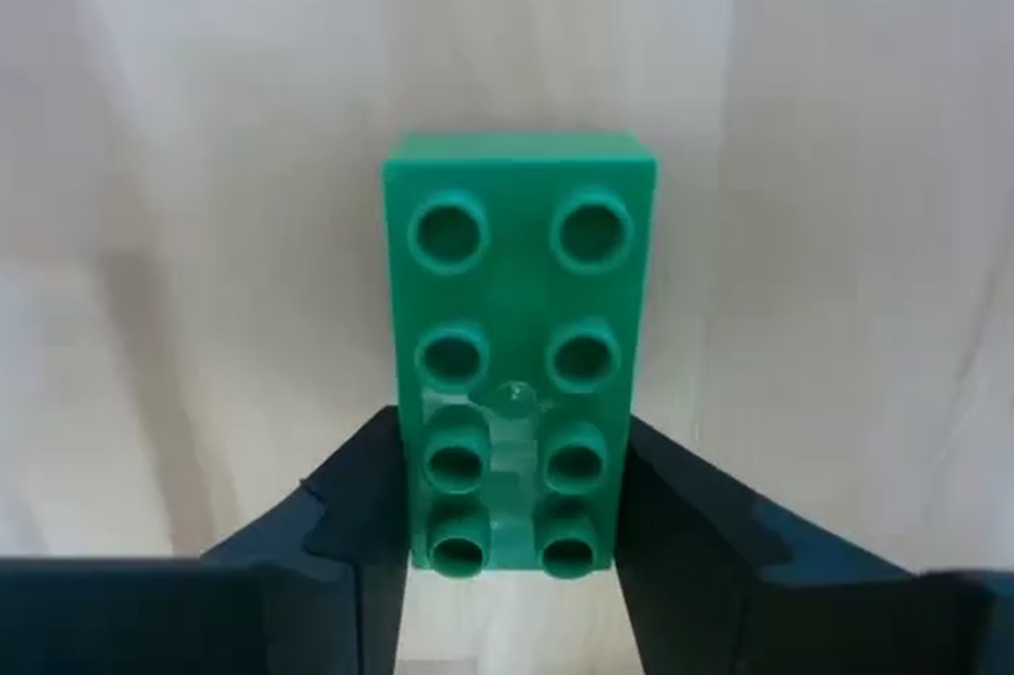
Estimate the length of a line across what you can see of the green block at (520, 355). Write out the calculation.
True size: about 3.1 cm
Opposite edges: (396, 355), (635, 355)
Apparent size = 635 - 396 = 239 px
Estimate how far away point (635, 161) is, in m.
0.071
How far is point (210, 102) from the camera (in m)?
0.100
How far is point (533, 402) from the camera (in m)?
0.083
